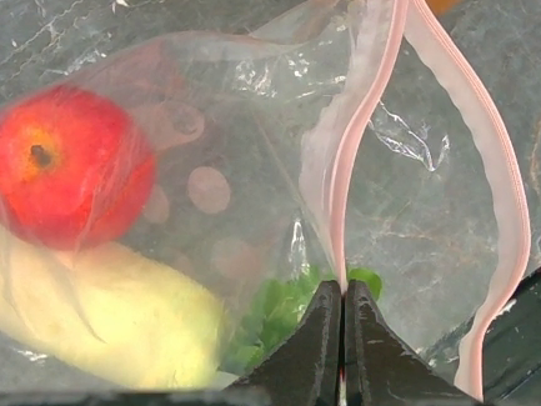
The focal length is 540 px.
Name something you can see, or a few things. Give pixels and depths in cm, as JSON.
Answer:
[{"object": "red apple", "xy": [63, 163], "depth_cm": 32.3}]

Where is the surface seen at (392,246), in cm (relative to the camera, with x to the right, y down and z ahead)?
(9.6, 3.4, 41.2)

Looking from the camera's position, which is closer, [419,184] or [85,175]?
[85,175]

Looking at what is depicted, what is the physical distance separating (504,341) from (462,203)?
119mm

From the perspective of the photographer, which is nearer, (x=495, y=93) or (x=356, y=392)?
(x=356, y=392)

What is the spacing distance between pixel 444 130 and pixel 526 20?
15.2 cm

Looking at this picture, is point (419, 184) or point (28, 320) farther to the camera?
point (419, 184)

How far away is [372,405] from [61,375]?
0.32 metres

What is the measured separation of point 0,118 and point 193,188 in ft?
0.39

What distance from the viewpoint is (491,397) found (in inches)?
15.85

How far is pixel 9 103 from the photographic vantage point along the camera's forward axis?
368 mm

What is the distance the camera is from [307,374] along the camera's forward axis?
0.275ft

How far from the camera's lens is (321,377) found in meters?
0.08

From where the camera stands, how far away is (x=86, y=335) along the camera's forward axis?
31.4 cm

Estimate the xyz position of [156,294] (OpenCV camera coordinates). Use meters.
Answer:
(-0.063, 0.052, 0.319)

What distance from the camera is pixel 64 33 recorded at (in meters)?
0.39

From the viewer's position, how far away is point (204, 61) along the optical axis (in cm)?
39.0

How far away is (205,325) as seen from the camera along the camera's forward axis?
1.035 ft
